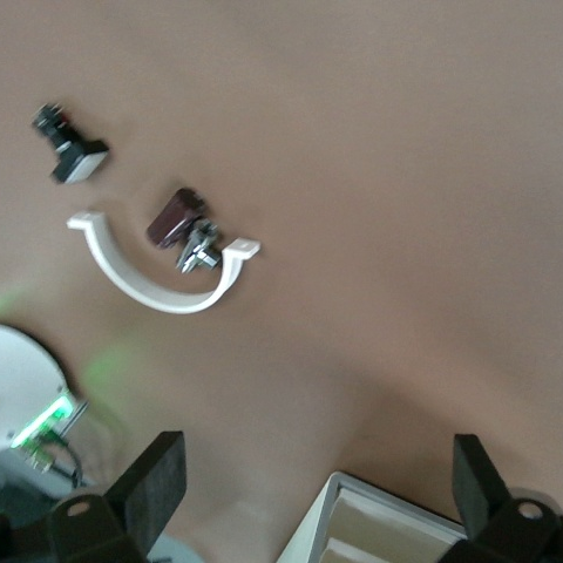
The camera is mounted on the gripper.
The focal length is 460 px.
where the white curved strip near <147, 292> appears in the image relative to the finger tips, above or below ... above
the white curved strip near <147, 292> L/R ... left
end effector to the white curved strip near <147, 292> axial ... 325 mm
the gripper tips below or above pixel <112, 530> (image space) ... above
